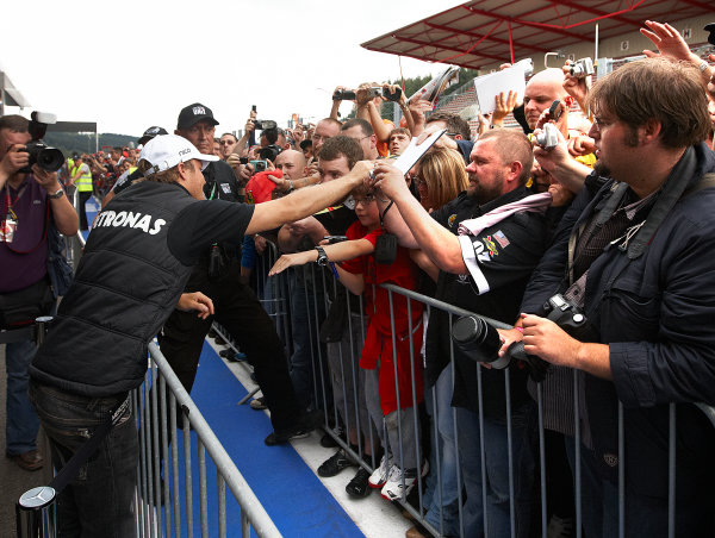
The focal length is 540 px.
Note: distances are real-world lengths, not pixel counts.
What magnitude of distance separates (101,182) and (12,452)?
2180 cm

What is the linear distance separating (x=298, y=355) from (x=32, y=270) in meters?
1.97

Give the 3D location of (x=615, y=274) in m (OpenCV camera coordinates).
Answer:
(0.79, 0.02, 1.65)

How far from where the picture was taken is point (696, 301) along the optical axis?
145 cm

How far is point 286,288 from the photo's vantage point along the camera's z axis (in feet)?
15.1

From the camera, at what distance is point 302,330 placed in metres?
4.13

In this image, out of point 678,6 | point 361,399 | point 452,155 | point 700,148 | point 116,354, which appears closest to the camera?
point 700,148

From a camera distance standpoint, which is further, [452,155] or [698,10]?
[698,10]

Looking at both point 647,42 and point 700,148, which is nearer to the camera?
point 700,148

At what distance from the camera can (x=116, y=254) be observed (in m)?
2.34

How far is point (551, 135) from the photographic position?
81.0 inches

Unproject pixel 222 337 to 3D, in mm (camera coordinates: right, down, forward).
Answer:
(-1507, 764, 6020)

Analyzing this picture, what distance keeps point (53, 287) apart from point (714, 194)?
402cm

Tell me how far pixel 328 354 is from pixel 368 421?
54 centimetres

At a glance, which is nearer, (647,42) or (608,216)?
(608,216)

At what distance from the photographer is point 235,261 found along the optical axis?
3688 mm

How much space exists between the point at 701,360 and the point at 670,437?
27 cm

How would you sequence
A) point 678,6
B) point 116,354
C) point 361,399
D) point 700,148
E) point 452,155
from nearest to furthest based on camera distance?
point 700,148, point 116,354, point 452,155, point 361,399, point 678,6

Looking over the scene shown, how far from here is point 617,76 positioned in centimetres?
164

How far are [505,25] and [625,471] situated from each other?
84.7 feet

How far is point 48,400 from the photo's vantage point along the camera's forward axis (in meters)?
2.30

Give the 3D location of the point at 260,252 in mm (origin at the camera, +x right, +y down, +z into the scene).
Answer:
(-872, -144, 4848)

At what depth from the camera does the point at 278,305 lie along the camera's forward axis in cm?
464
